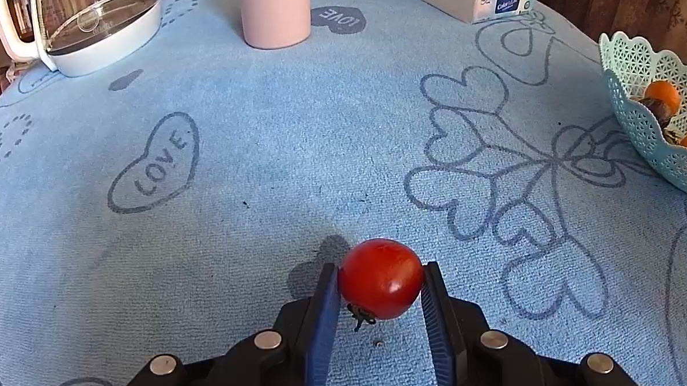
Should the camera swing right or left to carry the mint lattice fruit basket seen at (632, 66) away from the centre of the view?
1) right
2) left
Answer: 2
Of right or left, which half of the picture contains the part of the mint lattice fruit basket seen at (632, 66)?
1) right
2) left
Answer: 1
